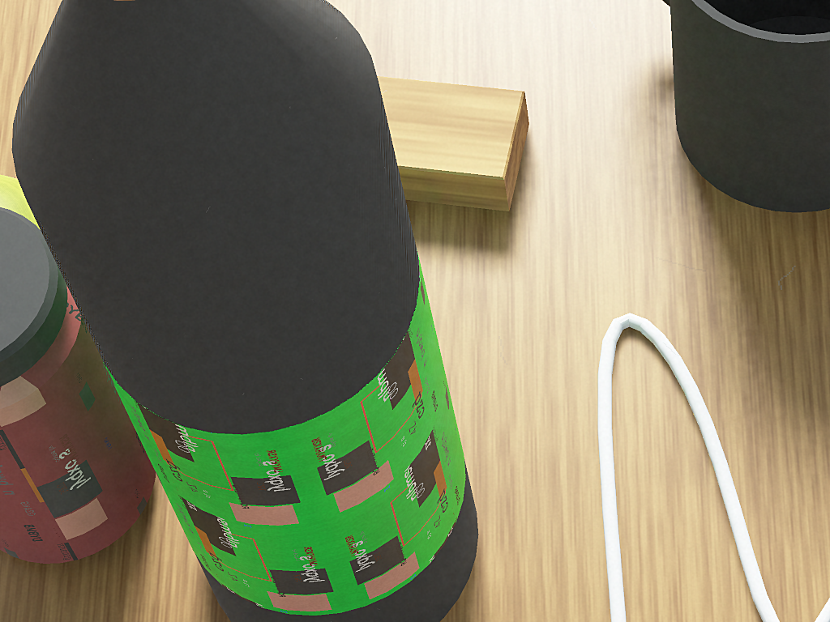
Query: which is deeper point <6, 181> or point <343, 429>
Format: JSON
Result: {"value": "point <6, 181>"}
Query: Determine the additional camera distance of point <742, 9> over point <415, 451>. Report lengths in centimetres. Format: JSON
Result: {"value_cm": 17.4}
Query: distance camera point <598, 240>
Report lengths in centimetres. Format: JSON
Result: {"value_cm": 79.9}
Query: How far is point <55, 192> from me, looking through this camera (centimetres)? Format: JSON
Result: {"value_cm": 53.7}
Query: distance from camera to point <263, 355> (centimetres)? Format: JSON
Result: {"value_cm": 56.7}
